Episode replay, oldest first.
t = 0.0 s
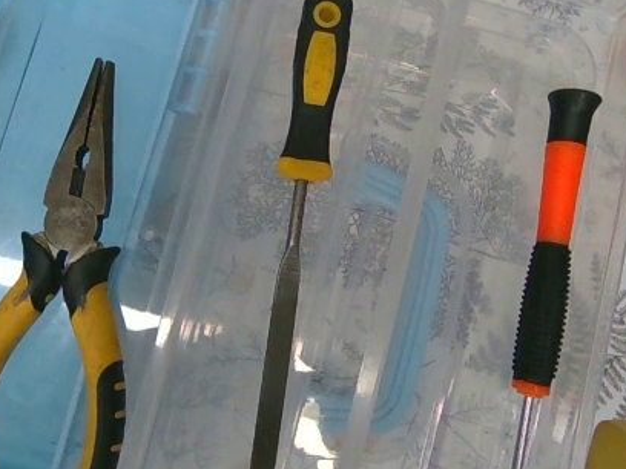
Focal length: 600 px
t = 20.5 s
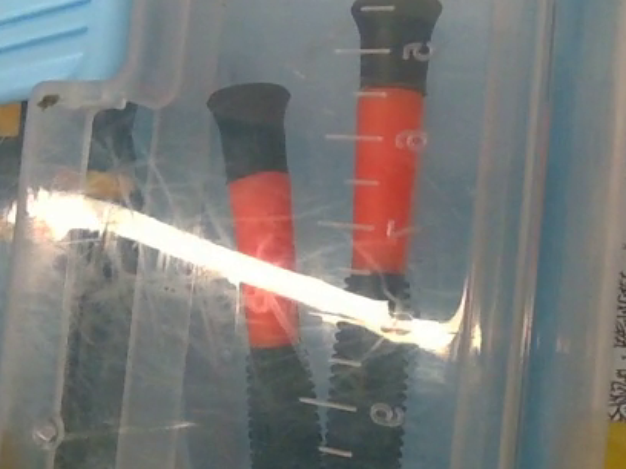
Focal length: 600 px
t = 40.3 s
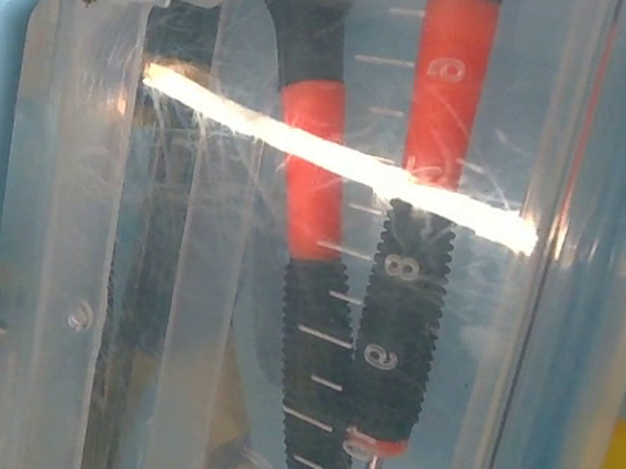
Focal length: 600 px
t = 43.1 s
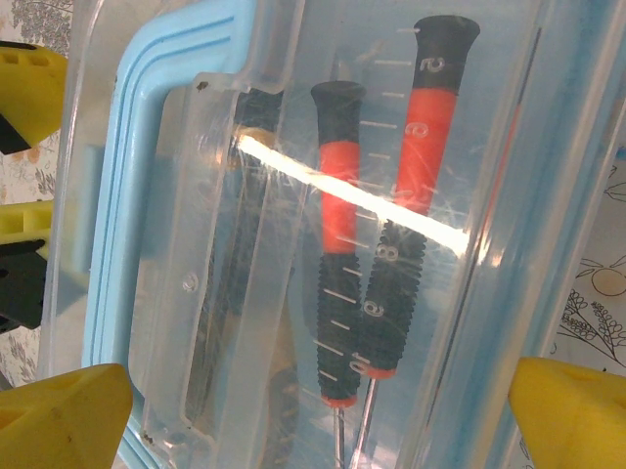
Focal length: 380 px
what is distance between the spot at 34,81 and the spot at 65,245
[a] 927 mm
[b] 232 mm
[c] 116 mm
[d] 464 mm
[c]
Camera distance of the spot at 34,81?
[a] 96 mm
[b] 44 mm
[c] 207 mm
[c]
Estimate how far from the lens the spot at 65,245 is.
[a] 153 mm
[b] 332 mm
[a]
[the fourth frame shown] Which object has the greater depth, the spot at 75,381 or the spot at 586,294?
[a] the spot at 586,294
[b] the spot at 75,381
[a]
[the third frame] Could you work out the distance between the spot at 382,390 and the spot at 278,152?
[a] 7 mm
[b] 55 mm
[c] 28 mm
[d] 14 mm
[b]
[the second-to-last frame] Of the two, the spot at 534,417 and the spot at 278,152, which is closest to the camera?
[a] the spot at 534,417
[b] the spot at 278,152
[a]
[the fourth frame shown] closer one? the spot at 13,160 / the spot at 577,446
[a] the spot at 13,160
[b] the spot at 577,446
[b]
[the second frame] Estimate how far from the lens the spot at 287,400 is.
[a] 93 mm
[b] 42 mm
[a]
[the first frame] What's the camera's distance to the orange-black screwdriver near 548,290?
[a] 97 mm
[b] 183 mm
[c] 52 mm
[b]
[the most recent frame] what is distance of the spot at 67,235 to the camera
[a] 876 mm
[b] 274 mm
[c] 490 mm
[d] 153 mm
[d]
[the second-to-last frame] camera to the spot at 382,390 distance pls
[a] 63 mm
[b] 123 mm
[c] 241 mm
[b]
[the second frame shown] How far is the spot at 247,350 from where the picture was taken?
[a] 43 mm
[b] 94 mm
[b]
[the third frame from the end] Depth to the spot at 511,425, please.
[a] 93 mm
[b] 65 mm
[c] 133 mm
[a]
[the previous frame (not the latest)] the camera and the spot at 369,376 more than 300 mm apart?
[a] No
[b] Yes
[a]
